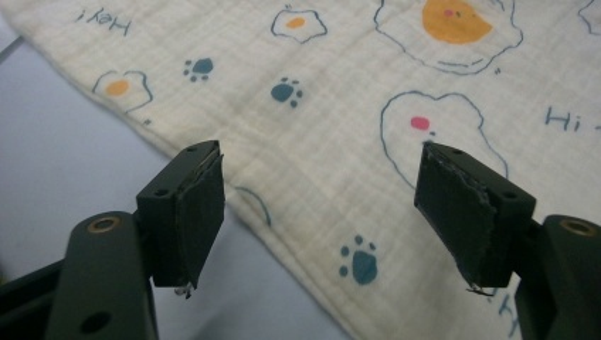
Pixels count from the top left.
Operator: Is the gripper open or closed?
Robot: Open
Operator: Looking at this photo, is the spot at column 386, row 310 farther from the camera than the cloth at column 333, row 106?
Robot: no
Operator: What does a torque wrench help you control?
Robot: It helps you control how tightly a bolt or nut is turned.
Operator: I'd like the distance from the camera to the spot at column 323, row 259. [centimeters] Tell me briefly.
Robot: Around 11.4 centimeters.
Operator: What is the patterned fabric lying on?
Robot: The patterned fabric is lying on a pale, smooth surface.
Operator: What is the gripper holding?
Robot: Nothing
